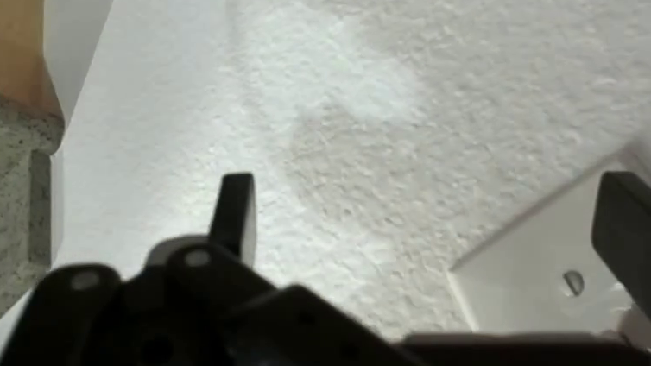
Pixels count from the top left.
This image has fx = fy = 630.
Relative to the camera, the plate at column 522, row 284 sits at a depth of 7.7 in.
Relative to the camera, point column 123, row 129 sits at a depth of 17.0 in.
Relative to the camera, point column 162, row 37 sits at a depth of 17.3 in.
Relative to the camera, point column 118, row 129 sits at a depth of 17.3 in.
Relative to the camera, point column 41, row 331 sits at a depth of 3.8 in.
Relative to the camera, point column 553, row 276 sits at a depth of 7.5 in.
